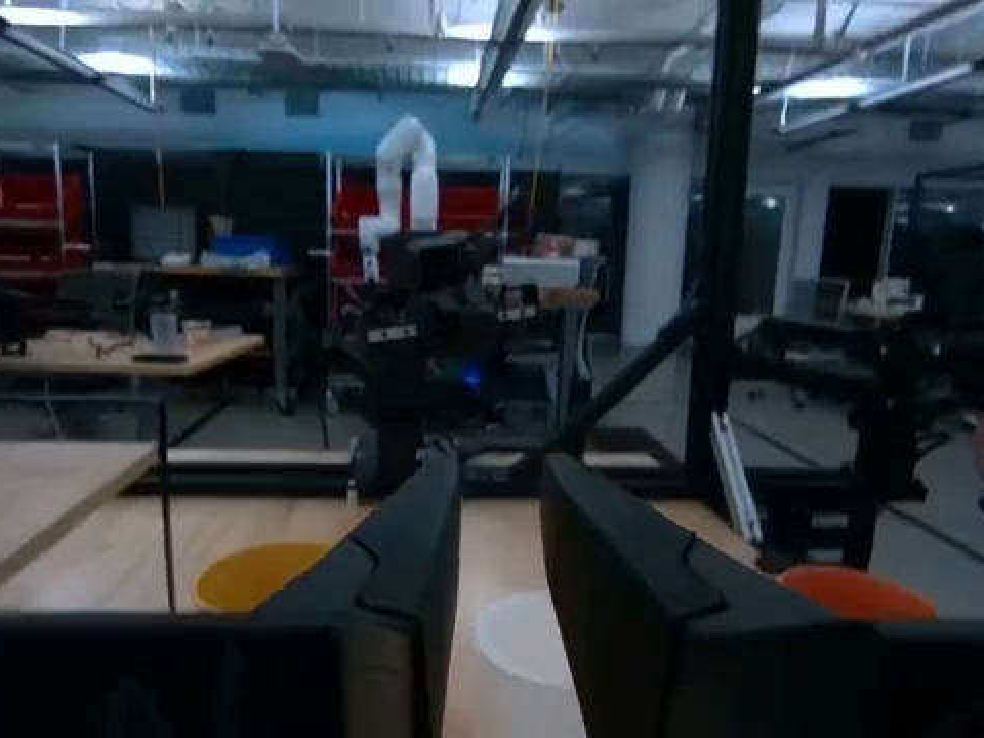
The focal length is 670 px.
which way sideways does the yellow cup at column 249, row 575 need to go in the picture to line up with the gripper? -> right
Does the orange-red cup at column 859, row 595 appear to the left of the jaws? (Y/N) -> N
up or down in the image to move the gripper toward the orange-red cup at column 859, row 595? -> down
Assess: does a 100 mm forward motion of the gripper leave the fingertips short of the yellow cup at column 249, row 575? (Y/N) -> Y
